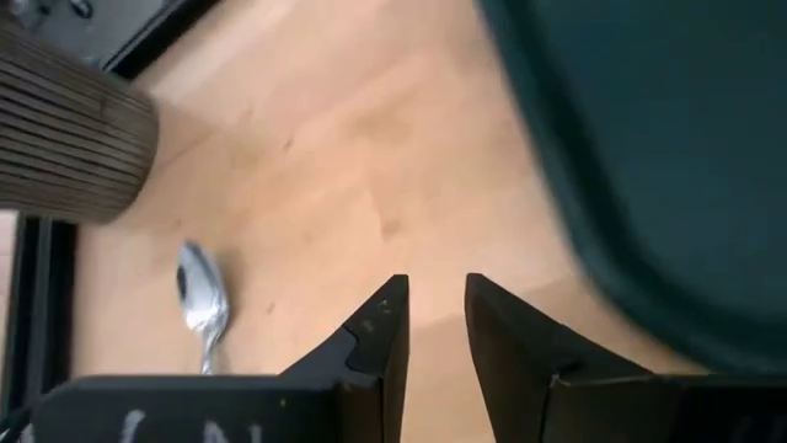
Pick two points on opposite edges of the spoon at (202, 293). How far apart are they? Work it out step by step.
Actual size ≈ 6.4 cm
Edge pixels: (194, 244), (213, 354)
Size in the image = √((213 − 194)² + (354 − 244)²) = 112 px
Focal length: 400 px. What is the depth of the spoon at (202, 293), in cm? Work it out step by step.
Distance from the camera = focal length × actual size / size in the image = 400 × 6.4 / 112 = 22.9 cm
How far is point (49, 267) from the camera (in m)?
0.28
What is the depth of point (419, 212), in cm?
18.1
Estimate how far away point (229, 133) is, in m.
0.25
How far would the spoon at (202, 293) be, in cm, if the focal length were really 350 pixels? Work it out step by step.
Distance from the camera = focal length × actual size / size in the image = 350 × 6.4 / 112 = 20.0 cm
